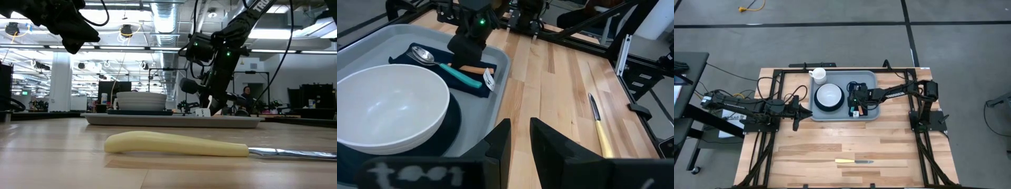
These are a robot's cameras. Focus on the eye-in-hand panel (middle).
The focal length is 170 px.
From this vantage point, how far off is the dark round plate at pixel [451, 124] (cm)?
28.6 centimeters from the camera.
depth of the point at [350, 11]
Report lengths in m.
Maybe 2.104 meters.
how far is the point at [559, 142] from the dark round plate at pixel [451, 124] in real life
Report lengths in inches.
Somewhere around 9.7 inches.
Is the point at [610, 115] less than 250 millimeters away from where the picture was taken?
no
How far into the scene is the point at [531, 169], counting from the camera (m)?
Approximately 0.290 meters.
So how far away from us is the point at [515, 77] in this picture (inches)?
Depth: 18.3 inches.
